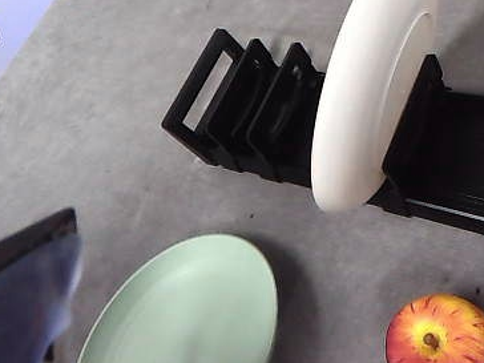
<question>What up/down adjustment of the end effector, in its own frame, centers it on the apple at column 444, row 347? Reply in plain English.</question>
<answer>The up/down offset of the apple at column 444, row 347 from the tool axis, in the gripper's frame, is 19.8 cm down.</answer>
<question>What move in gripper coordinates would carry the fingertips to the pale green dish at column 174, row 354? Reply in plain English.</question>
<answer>In the gripper frame, the offset from the fingertips to the pale green dish at column 174, row 354 is 10.1 cm to the left, 30.8 cm down and 28.8 cm forward.</answer>
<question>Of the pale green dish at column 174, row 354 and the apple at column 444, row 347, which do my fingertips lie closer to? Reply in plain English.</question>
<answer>Measured against the pale green dish at column 174, row 354 and the apple at column 444, row 347, the gripper tips sit closer to the apple.</answer>
